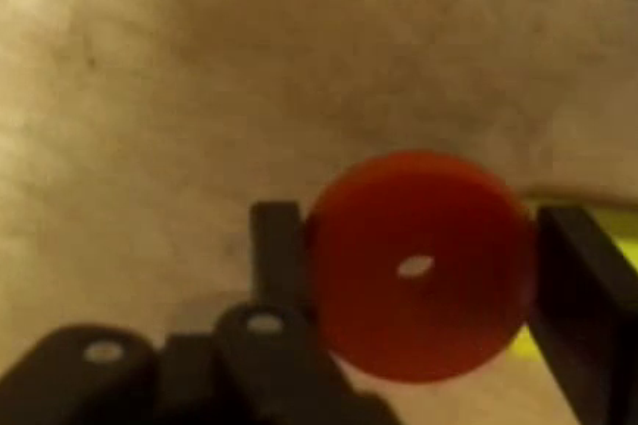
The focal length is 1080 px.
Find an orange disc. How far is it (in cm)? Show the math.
Position in the image: (422, 238)
Endpoints: (421, 152), (421, 381)
Size in pixels = 381 - 152 = 229 px
Real size ≈ 3.7 cm
Depth = focal length × real size / size in pixels = 1080 × 3.7 / 229 = 17.4 cm
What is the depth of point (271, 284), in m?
0.14
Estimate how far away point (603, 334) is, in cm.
13.9
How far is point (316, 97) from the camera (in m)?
0.20
